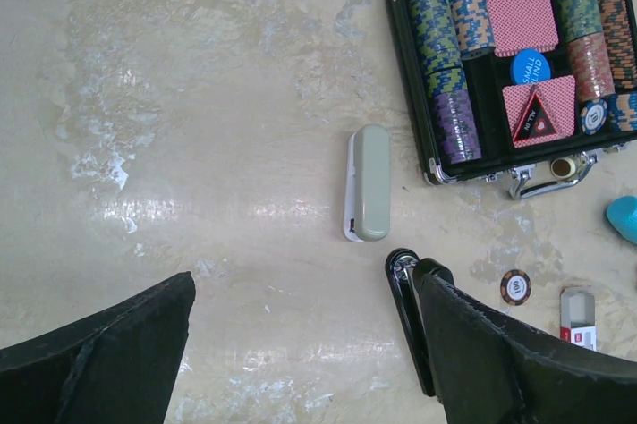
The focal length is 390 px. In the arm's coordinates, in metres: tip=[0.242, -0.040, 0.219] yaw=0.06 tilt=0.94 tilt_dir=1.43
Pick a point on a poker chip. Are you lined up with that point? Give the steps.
Poker chip: at (515, 281)
Where the gripper would land, going straight down: (255, 258)
Gap right in the image ≈ 0.285 m
Gap up in the image ≈ -0.026 m
Image right, in the arm's axes = (cos(yaw), sin(yaw)) = (cos(0.06), sin(0.06)) = (0.998, 0.060)
Image up, in the arm's axes = (-sin(yaw), cos(yaw)) = (-0.060, 0.998)
Move = gap right × image right + gap up × image up = 0.285 × (0.998, 0.060) + (-0.026) × (-0.060, 0.998) = (0.286, -0.009) m
Goal = tip + move = (0.242, -0.040) + (0.286, -0.009) = (0.528, -0.049) m
Length of the move = √(0.286² + (-0.009)²) = 0.286 m
Lined up (within 0.02 m)? 0.286 ≥ 0.02, so no
